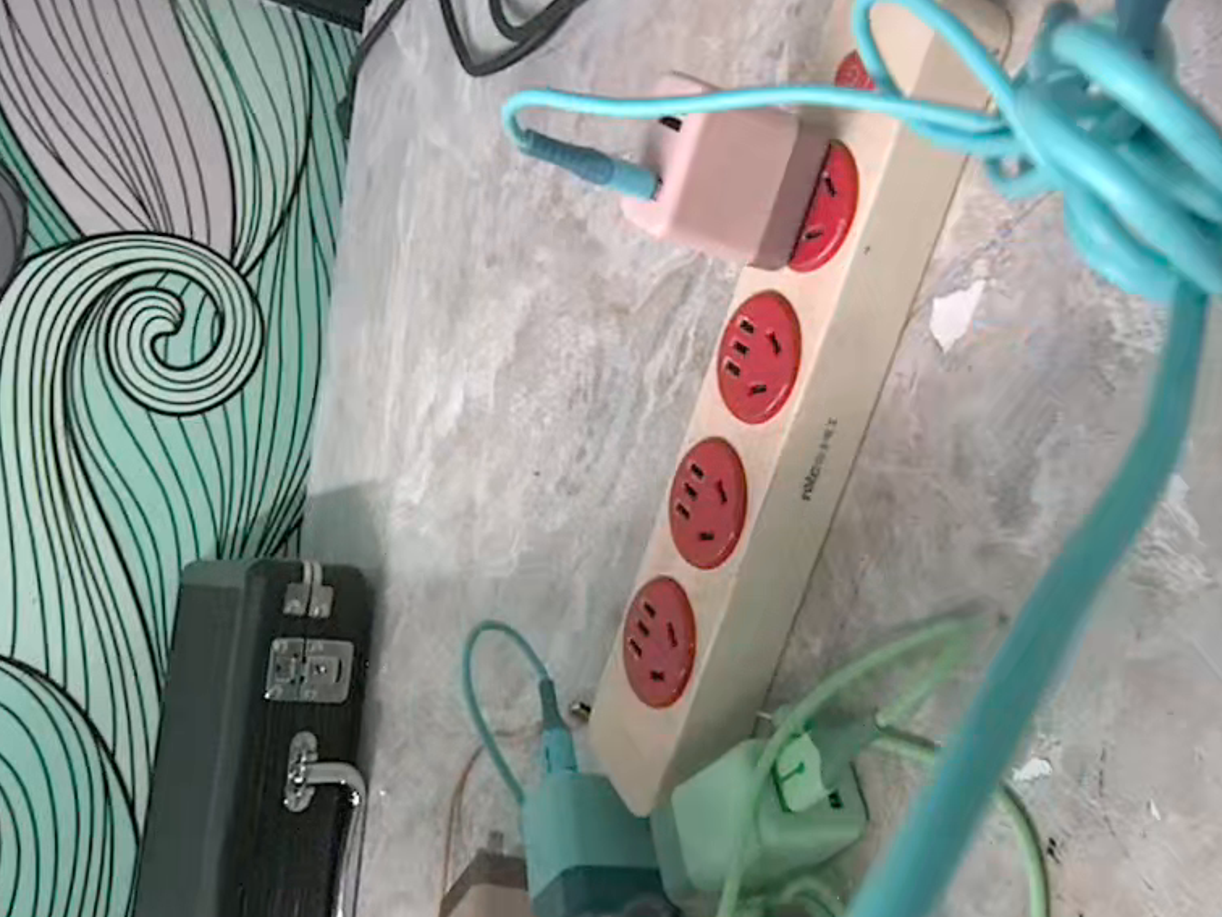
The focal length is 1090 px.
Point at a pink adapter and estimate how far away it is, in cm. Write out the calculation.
Position in the image: (734, 160)
Edge pixels: (648, 150), (808, 202)
Span in the image = √((808 − 648)² + (202 − 150)²) = 168 px
Actual span ≈ 4.7 cm
Depth = focal length × actual span / span in the image = 1090 × 4.7 / 168 = 30.5 cm
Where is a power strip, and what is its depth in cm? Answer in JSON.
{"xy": [810, 335], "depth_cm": 30.9}
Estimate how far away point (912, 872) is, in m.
0.08
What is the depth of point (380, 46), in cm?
75.5
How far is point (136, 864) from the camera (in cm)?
69.4
